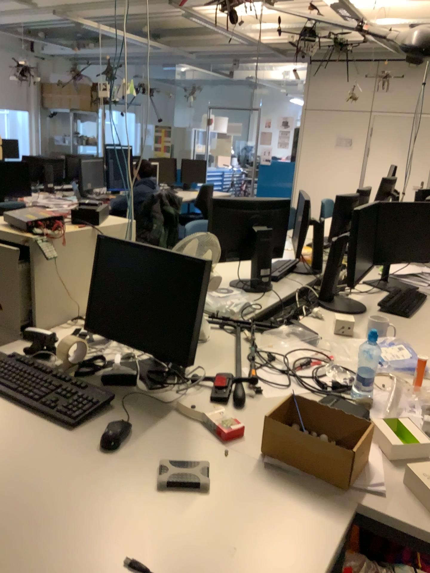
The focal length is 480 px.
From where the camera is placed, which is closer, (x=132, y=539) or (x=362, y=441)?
(x=132, y=539)

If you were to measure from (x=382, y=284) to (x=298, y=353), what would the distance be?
3.84 ft

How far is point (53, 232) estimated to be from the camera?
6.15ft

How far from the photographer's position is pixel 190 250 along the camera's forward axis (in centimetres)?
176

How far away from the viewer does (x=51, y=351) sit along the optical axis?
168cm

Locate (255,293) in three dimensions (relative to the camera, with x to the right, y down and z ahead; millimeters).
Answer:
(210, 67, 2451)

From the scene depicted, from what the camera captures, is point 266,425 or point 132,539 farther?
point 266,425

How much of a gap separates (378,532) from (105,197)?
5.57ft

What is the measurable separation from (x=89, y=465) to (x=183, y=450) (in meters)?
0.24

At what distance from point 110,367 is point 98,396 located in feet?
0.67

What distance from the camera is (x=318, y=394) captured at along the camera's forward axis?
1.55m

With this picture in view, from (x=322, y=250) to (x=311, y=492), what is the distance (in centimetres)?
217

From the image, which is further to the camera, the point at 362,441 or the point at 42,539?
the point at 362,441

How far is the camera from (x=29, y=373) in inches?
58.7

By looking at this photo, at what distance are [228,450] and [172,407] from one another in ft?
0.82

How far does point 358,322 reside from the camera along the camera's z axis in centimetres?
225

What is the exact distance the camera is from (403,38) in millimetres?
2385

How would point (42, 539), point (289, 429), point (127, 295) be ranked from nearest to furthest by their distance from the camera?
1. point (42, 539)
2. point (289, 429)
3. point (127, 295)

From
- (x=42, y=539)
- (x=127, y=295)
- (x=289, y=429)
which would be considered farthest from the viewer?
(x=127, y=295)

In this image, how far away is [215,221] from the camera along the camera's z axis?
260cm

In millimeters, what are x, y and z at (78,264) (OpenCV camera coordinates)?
(-574, -68, 2029)

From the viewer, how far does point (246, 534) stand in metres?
0.98

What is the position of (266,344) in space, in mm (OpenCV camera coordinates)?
(208, 256, 1906)
